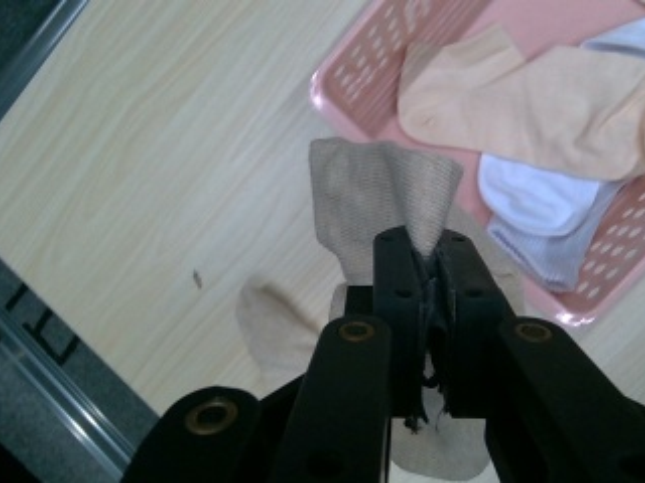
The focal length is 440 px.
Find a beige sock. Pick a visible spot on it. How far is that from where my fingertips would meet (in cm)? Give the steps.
Where the fingertips would meet: at (418, 270), depth ≈ 11.4 cm
Beige sock: at (567, 111), depth ≈ 29.4 cm
Forward = object depth - fingertip depth = 29.4 - 11.4 = 18.0 cm
Right of the fingertips ≈ 11.6 cm
Down from the fingertips ≈ -9.5 cm
Total distance = √(forward² + right² + down²) = √(18.0² + 11.6² + (-9.5)²) = 23.4 cm
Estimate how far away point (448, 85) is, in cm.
31.5
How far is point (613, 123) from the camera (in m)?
0.287
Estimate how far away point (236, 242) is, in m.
0.350
